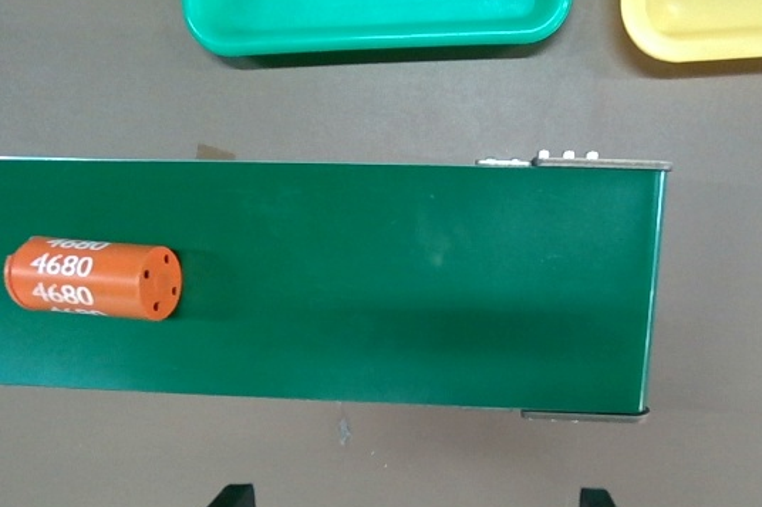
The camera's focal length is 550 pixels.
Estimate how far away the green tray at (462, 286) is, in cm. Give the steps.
True span ≈ 14.7 cm
Edges: (331, 165), (331, 399)
Span in the image = 399 - 165 = 234 px
Distance from the camera = focal length * true span / span in the image = 550 * 14.7 / 234 = 34.6 cm
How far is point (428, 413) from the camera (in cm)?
42.9
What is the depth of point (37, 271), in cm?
31.1
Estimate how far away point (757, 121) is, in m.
0.372
